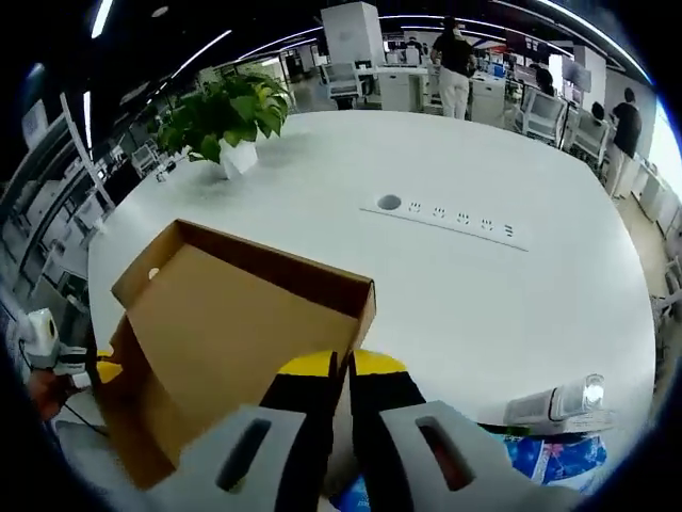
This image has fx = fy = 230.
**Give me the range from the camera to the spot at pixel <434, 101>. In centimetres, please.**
The camera is 207.8 centimetres from the spot at pixel <434, 101>.

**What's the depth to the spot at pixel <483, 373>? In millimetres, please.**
Its depth is about 180 millimetres.

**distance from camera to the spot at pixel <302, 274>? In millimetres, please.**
I'd say 164 millimetres.

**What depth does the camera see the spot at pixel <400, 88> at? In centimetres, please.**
Maybe 215.1 centimetres.

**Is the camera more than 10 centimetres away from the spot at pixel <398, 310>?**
Yes

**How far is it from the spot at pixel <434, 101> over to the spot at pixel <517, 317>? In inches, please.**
110.0 inches or so.

